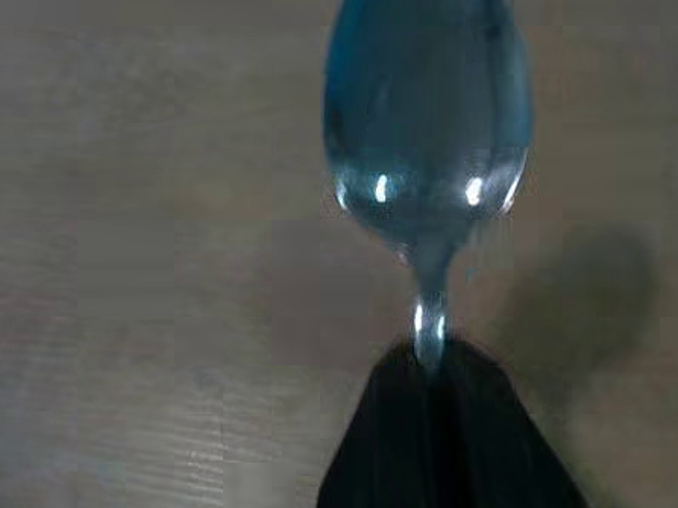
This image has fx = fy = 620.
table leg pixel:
No table leg visible.
pixel (437, 73) distance from viewpoint:
11 cm.
spoon in frame:
Yep.
